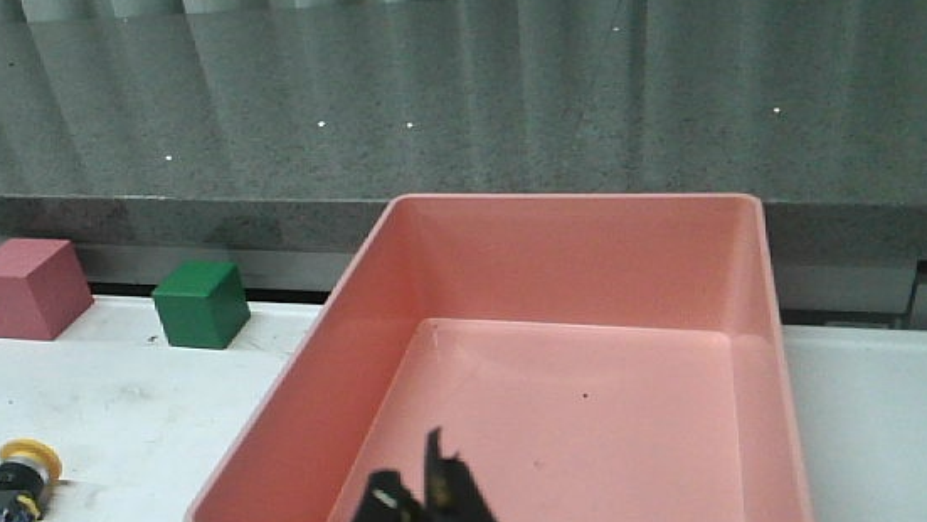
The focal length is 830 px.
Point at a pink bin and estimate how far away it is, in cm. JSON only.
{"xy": [587, 339], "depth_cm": 57.8}
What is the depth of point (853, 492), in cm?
44.4
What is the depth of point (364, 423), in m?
0.516
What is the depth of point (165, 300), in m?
0.618
